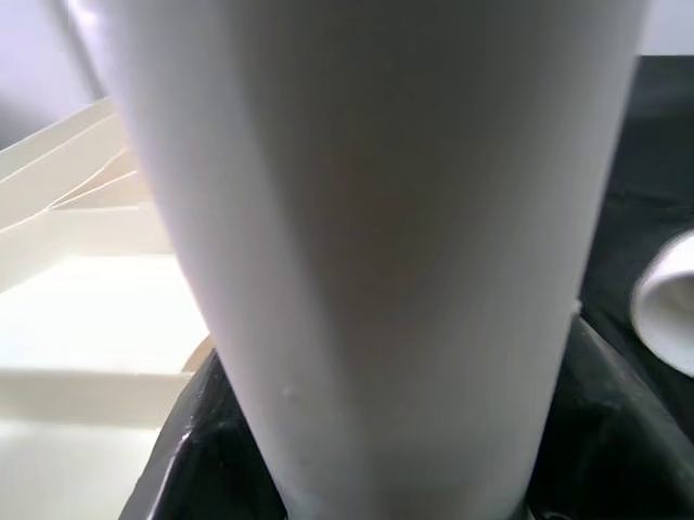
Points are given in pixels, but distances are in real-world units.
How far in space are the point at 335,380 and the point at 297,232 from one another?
21 mm

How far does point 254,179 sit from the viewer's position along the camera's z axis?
0.05 metres

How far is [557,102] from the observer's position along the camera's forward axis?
0.143ft

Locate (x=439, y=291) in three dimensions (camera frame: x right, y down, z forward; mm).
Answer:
(11, 4, 52)

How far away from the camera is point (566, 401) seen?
60 mm

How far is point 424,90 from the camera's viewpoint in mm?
41

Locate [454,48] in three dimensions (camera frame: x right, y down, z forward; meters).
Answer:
(0.010, -0.019, 0.039)

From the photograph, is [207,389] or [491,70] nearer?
[491,70]

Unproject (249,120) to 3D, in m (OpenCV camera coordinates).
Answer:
(-0.010, -0.013, 0.044)

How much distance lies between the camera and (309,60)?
0.131 ft

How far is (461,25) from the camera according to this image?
38 mm

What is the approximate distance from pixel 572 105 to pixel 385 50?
2.1cm

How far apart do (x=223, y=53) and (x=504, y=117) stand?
0.03 metres

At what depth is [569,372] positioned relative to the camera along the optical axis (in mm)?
61

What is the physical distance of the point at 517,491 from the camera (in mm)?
61

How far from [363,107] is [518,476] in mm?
53

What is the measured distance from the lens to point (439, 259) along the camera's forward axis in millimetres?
50
